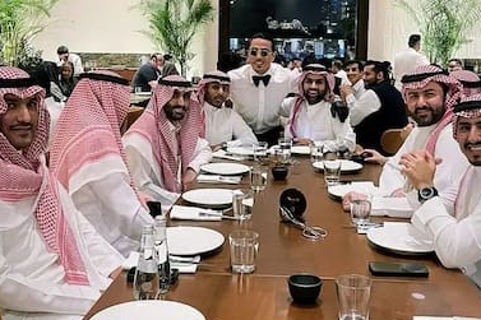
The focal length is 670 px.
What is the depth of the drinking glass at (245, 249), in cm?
187.6
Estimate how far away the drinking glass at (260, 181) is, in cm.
293.8
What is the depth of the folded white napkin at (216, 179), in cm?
313.4
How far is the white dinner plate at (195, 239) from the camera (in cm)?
209.6
